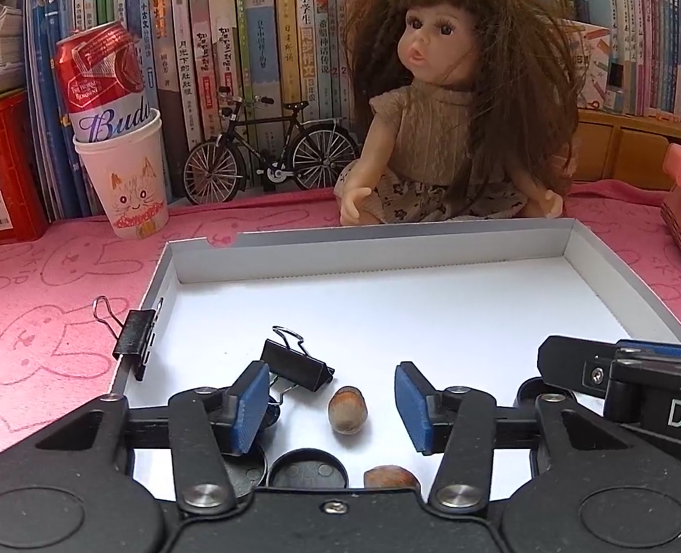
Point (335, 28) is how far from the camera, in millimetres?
I'd estimate 354mm.

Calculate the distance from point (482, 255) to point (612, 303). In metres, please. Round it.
I get 0.10m.

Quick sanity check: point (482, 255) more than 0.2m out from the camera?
yes

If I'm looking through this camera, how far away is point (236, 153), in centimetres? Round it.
38cm or so.

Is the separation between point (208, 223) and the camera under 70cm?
yes

